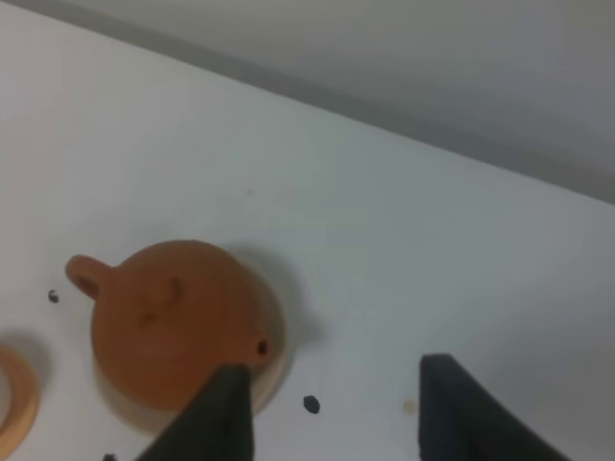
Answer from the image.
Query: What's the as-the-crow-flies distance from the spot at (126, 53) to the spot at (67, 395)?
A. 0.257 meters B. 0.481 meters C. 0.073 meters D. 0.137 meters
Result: A. 0.257 meters
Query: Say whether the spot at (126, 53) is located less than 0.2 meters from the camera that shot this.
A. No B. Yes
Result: A. No
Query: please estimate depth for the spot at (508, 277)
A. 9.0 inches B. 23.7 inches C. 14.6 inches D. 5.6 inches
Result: C. 14.6 inches
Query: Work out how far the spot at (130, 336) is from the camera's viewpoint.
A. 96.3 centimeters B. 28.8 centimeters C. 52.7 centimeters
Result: B. 28.8 centimeters
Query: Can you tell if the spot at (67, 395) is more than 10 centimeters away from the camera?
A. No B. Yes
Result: B. Yes
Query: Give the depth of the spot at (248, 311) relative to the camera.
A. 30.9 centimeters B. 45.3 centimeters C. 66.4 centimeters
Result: A. 30.9 centimeters
